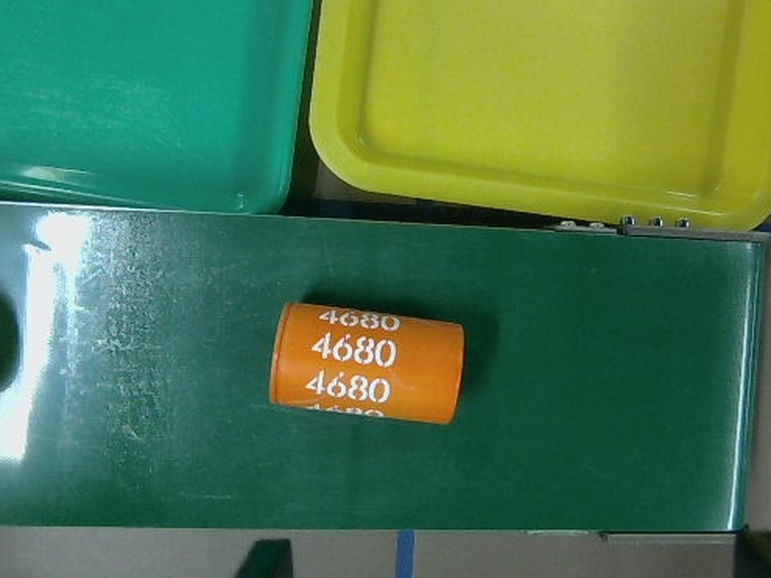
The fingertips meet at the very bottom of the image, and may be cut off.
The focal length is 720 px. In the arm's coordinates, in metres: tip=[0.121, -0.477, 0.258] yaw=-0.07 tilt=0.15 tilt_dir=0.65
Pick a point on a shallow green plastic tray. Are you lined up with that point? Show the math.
Shallow green plastic tray: pixel (131, 49)
Where the gripper would land: (441, 416)
Offset right in the picture ≈ -0.155 m
Offset up in the picture ≈ 0.189 m
Picture right, in the arm's axes = (cos(yaw), sin(yaw)) = (cos(-0.07), sin(-0.07)) = (0.998, -0.070)
Picture up, in the arm's axes = (-sin(yaw), cos(yaw)) = (0.070, 0.998)
Move = offset right · picture right + offset up · picture up = -0.155 · (0.998, -0.070) + 0.189 · (0.070, 0.998) = (-0.141, 0.199) m
Goal = tip + move = (0.121, -0.477) + (-0.141, 0.199) = (-0.020, -0.278) m
Length of the move = √((-0.141)² + 0.199²) = 0.244 m
Lined up (within 0.02 m)? 0.244 ≥ 0.02, so no
